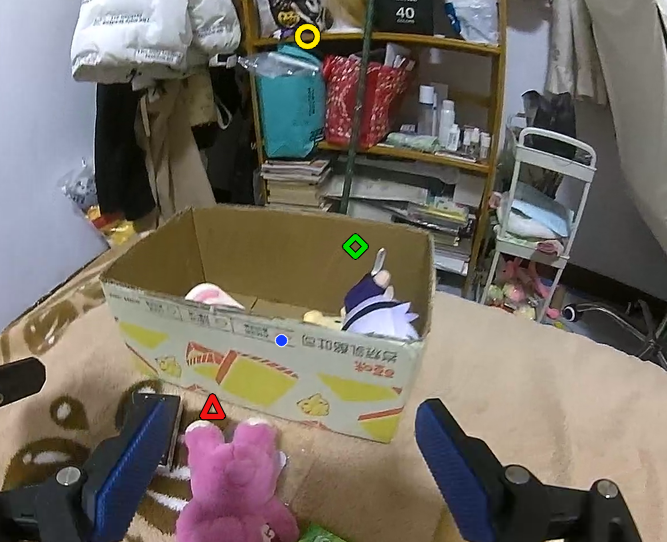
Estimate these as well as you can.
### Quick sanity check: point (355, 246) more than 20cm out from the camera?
Yes.

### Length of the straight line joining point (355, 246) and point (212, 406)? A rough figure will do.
19cm.

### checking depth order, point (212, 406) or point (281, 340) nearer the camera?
Point (281, 340).

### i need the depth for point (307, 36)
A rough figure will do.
81cm.

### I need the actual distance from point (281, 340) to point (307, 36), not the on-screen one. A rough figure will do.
91cm.

